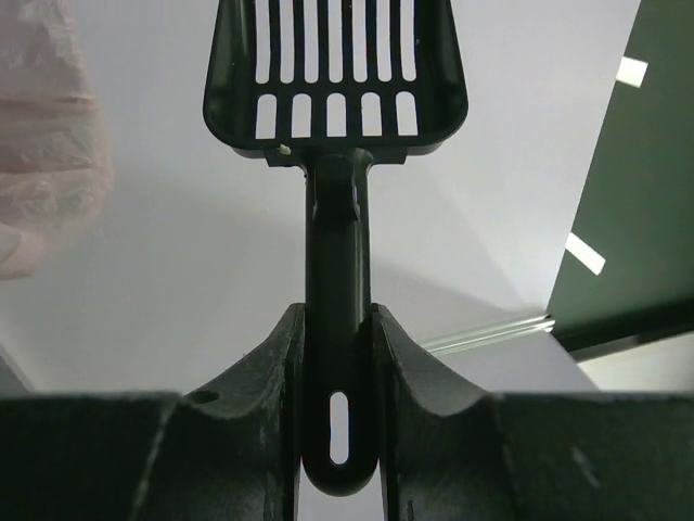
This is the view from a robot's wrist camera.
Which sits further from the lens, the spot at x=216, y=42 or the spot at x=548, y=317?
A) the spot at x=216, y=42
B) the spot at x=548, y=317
B
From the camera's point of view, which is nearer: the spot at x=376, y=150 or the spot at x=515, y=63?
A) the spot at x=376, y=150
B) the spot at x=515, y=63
A
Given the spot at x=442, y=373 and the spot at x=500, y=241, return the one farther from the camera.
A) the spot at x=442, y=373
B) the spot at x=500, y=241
B
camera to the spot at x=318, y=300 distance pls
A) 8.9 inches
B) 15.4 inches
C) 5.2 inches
C
